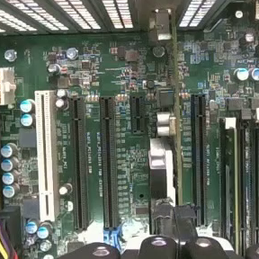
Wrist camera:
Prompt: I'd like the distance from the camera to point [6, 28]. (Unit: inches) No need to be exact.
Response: 9 inches

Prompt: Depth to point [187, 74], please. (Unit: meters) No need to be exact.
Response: 0.24 meters

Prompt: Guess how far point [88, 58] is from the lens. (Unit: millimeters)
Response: 241 millimeters

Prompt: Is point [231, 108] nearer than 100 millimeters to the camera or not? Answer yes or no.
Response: no

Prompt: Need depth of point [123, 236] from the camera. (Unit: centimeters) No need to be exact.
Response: 25 centimeters

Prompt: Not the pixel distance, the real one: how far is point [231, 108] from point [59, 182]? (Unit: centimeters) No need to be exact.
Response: 13 centimeters

